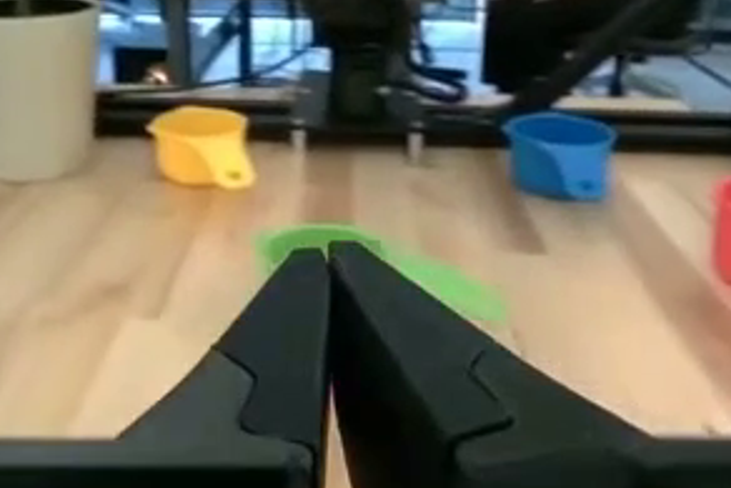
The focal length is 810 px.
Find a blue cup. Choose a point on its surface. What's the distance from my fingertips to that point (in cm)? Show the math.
Where the fingertips would meet: at (323, 280), depth ~ 11.0 cm
Blue cup: at (572, 171), depth ~ 60.8 cm
Ahead = object depth - fingertip depth = 60.8 - 11.0 = 49.8 cm
Right of the fingertips ~ 23.3 cm
Down from the fingertips ~ 0.6 cm
Distance = sqrt(ahead**2 + right**2 + down**2) = sqrt(49.8**2 + 23.3**2 + 0.6**2) = 55.0 cm
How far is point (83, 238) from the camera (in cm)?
57.2
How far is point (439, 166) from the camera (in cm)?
70.8
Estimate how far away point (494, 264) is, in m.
0.532
